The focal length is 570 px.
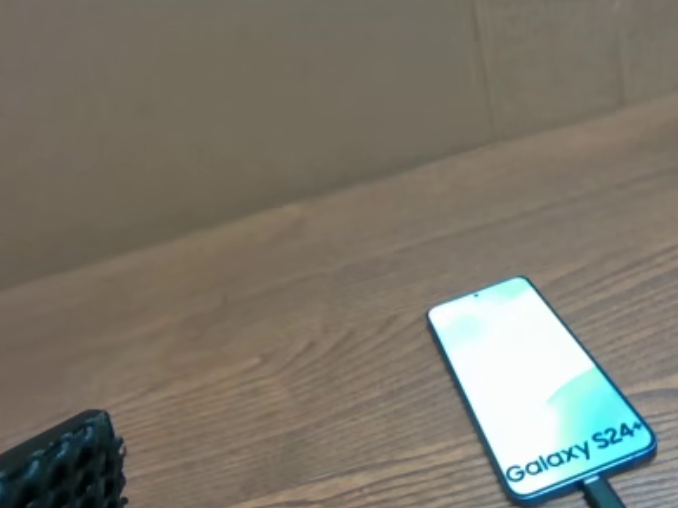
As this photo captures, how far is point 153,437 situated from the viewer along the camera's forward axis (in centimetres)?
37.8

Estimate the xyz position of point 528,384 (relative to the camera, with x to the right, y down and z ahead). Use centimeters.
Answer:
(10.4, 7.1, 30.2)

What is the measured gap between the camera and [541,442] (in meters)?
0.268

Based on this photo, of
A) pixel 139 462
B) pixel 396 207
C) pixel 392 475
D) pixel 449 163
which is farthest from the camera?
pixel 449 163

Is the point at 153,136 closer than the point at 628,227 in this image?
No

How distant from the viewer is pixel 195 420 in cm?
38.0

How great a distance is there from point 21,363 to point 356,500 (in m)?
0.366

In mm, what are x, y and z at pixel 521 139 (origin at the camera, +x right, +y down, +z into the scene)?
(200, -126, 600)

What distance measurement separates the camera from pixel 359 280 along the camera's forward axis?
1.512 ft

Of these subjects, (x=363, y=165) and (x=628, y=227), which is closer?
(x=628, y=227)

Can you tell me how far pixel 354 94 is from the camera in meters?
0.594

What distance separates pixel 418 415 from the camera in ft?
1.047

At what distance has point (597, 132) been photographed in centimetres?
55.4

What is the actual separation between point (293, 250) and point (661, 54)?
44.2cm

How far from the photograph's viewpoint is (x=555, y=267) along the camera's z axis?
39.2 centimetres

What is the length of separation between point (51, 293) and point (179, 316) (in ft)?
0.680

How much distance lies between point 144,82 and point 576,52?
45.1 centimetres

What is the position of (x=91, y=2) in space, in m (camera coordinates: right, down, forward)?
(-0.236, -0.242, 0.560)

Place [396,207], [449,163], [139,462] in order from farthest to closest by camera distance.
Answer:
[449,163]
[396,207]
[139,462]

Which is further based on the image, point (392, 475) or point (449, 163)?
point (449, 163)

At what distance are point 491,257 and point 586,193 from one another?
0.377ft

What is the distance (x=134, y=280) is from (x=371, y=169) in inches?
10.84

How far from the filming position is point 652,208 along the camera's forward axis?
1.359 ft
